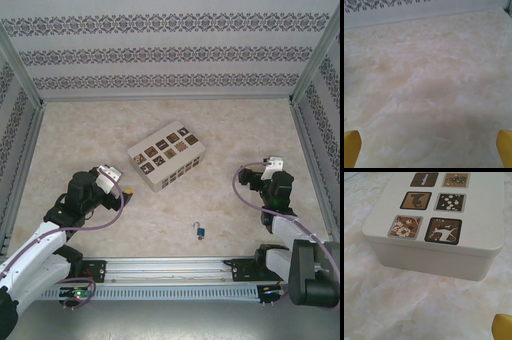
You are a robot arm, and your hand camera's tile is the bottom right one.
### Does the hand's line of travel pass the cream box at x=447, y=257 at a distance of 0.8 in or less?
no

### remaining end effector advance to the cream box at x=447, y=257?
4.4 in

